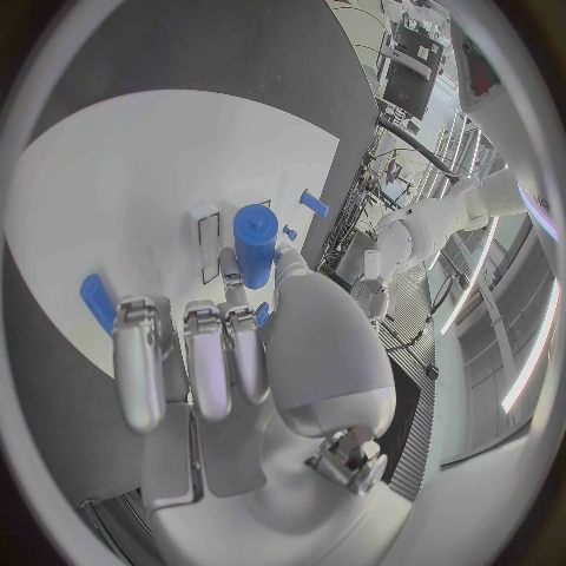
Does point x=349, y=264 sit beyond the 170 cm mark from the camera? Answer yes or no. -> no
